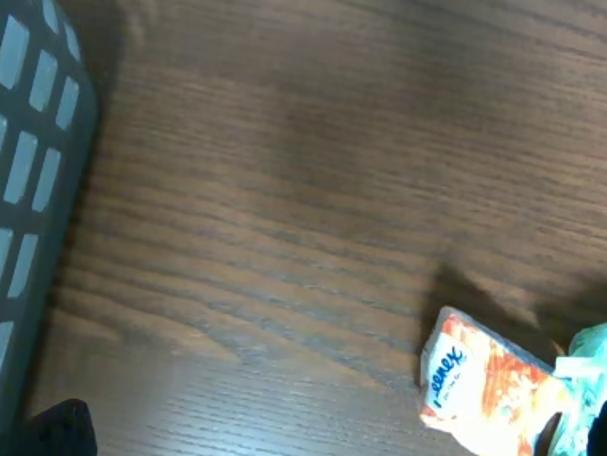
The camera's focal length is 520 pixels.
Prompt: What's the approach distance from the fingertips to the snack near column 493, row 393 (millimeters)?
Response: 96 millimeters from the fingertips.

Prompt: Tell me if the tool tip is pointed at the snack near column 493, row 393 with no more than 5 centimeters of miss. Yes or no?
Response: no

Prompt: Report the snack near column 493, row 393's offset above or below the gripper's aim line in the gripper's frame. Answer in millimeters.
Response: Shift 78 millimeters down.

